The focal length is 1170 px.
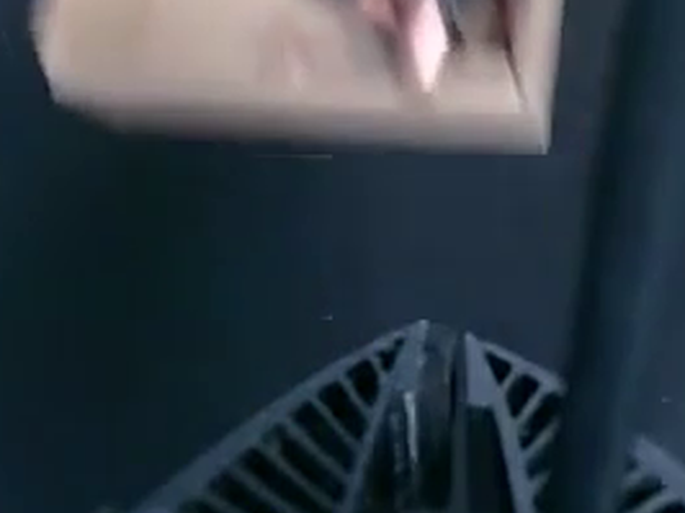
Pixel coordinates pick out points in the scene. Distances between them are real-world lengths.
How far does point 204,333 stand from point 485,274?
0.309 ft

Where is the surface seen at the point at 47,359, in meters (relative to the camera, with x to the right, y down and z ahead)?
(-0.097, 0.034, 0.408)

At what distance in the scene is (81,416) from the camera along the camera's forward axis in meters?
0.397

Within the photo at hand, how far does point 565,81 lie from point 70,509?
207mm

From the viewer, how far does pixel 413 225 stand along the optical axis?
37.5 cm

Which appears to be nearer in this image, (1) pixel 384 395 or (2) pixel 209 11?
(1) pixel 384 395

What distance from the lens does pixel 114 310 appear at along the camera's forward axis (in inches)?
15.87

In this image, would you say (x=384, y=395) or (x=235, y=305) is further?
(x=235, y=305)

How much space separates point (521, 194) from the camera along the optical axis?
0.364m

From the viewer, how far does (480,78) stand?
372 millimetres

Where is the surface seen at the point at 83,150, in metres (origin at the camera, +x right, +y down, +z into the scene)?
(-0.090, -0.037, 0.422)

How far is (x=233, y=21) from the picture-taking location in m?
0.414

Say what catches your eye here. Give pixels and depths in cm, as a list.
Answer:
- box (294, 117): 38.1 cm

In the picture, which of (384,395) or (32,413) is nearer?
(384,395)

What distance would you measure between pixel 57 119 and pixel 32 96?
1.5 centimetres

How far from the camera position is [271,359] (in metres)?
0.380

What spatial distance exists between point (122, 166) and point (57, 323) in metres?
0.057

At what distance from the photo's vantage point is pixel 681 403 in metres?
0.337
